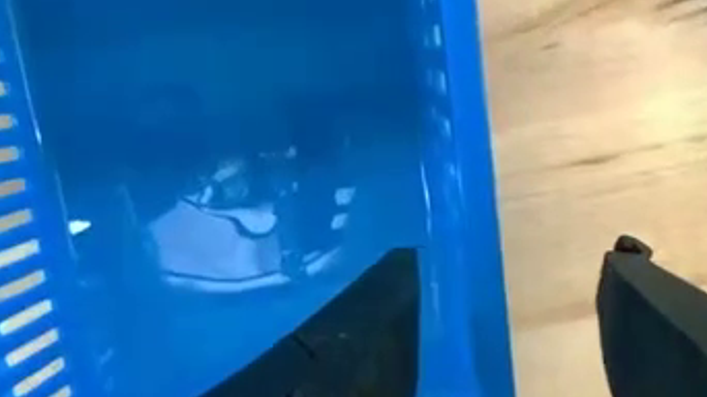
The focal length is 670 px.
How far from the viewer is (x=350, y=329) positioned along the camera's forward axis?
0.076m

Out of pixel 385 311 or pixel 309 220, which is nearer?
pixel 385 311

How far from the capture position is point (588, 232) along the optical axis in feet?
0.487

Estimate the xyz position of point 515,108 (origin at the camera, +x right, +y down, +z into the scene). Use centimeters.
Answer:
(3.6, -2.0, 14.6)

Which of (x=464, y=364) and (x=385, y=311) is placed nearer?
(x=385, y=311)

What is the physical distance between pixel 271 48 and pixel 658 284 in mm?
99

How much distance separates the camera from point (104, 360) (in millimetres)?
178

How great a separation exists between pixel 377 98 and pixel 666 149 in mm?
66

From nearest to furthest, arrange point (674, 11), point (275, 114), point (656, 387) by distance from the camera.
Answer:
point (656, 387) < point (674, 11) < point (275, 114)

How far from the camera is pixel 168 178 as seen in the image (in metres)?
0.163

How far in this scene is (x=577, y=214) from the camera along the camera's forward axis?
14.8cm

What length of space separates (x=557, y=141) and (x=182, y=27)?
88mm

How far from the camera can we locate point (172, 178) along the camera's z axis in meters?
0.163

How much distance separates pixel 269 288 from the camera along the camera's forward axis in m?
0.165

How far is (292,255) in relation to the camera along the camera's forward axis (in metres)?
0.161

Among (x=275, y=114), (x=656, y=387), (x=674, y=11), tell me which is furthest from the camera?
(x=275, y=114)

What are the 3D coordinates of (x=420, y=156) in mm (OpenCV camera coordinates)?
(16, -10, 150)

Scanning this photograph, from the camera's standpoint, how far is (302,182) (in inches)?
6.18

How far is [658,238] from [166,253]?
115 millimetres

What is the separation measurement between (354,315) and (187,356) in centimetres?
10.4

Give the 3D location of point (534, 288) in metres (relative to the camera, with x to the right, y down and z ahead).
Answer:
(0.042, 0.021, 0.154)

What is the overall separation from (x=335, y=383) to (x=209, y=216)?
105 mm
